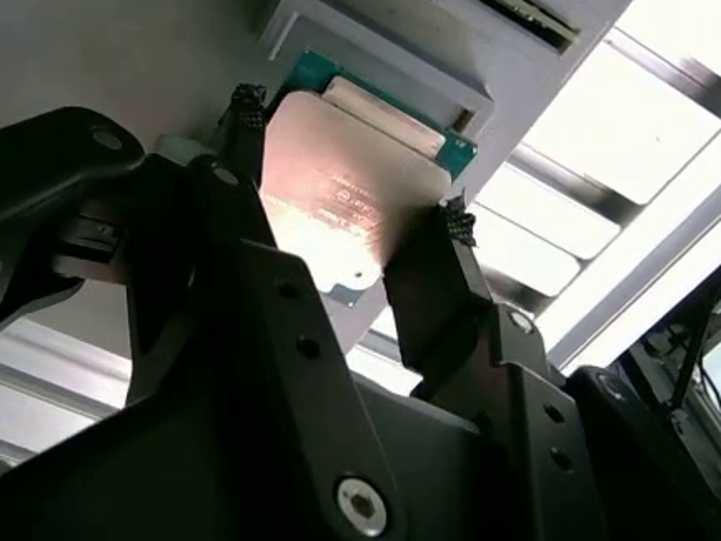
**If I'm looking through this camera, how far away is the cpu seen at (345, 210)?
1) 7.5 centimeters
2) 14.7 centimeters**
2

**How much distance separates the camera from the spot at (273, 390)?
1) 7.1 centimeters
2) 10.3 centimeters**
1

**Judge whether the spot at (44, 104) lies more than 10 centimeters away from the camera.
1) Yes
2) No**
1

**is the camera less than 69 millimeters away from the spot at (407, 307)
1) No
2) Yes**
1

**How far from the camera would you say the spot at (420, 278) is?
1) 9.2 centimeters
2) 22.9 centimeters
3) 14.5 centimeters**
3

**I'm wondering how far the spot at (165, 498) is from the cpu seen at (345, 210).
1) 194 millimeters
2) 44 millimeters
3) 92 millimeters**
3

